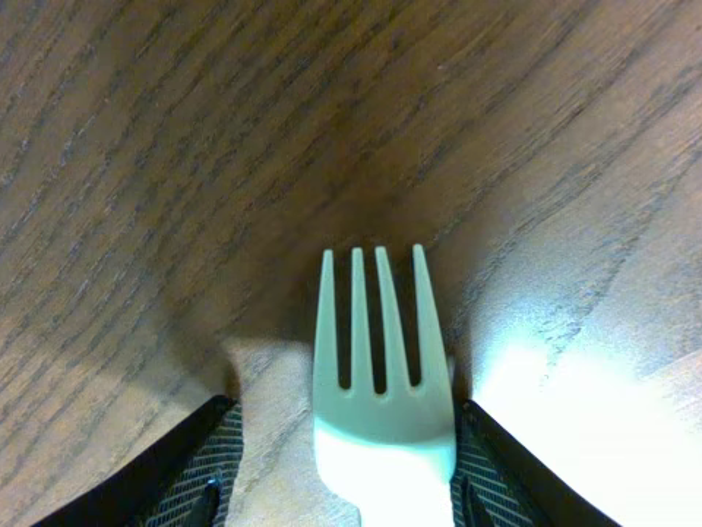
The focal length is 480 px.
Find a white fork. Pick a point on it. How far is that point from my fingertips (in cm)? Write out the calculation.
Where the fingertips would meet: at (339, 436), depth ≈ 9.5 cm
White fork: at (382, 432), depth ≈ 8.1 cm
Ahead = object depth - fingertip depth = 8.1 - 9.5 = -1.4 cm
Right of the fingertips ≈ 0.7 cm
Down from the fingertips ≈ -0.6 cm
Distance = √(ahead² + right² + down²) = √((-1.4)² + 0.7² + (-0.6)²) = 1.7 cm
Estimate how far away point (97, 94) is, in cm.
7.5
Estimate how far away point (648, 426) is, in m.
0.09
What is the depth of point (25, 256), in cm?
8.8
